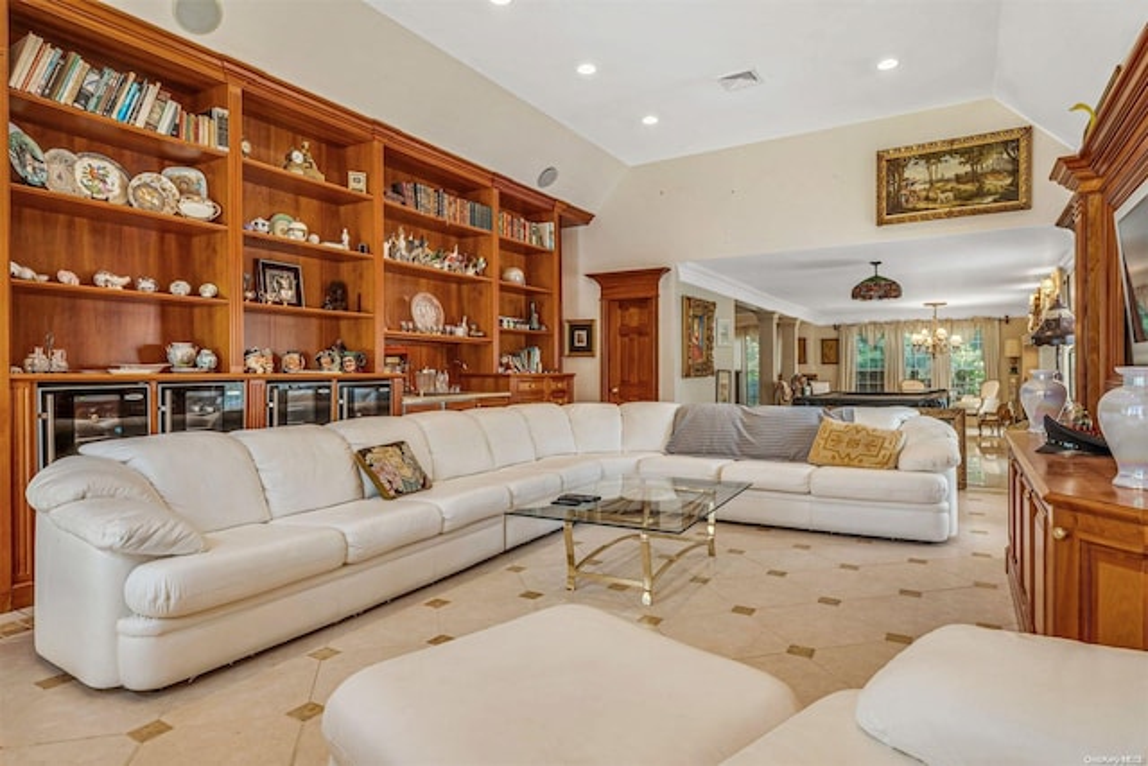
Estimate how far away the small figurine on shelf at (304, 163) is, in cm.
458.8
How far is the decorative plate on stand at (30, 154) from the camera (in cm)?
323.0
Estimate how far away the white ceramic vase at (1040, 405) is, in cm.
337.9
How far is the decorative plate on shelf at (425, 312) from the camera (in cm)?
605.5
